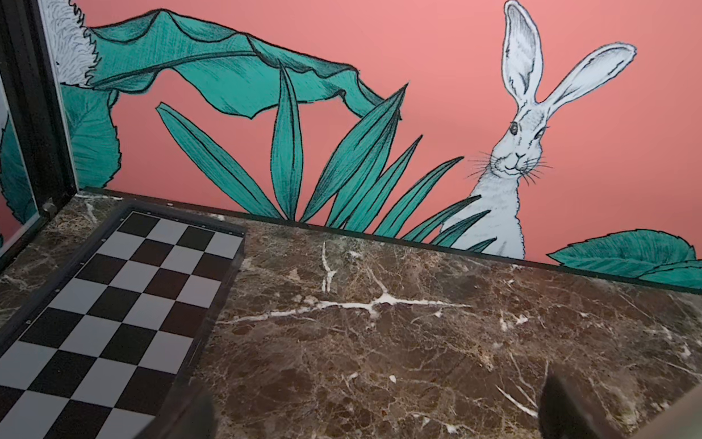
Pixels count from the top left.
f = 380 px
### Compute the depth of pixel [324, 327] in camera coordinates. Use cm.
38

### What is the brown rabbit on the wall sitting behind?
The rabbit painted on the wall is white, not brown, and it sits behind green leaves.

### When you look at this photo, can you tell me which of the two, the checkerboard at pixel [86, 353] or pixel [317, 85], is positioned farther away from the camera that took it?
pixel [317, 85]

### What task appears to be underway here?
No clear task is visible, as nothing is being held or moved, though the checkered board might be there for camera calibration.

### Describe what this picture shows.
A brown marble-patterned surface with a checkered board at the left sits against a pink wall decorated with a white rabbit and large green leaves.

